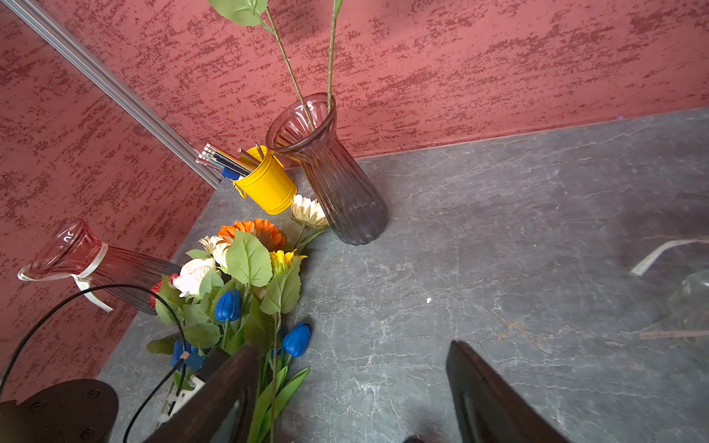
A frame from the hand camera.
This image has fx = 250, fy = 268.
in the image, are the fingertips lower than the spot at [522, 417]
no
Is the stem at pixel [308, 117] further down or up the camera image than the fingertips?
up
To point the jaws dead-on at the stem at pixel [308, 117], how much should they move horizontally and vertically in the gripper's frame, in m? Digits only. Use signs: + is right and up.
(-0.058, 0.050)
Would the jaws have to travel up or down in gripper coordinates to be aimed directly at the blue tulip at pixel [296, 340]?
down
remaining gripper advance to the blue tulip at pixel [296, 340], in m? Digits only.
0.179
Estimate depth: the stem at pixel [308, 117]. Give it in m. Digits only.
0.332
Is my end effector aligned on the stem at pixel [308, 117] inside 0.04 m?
no
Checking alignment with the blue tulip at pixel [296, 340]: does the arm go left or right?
left
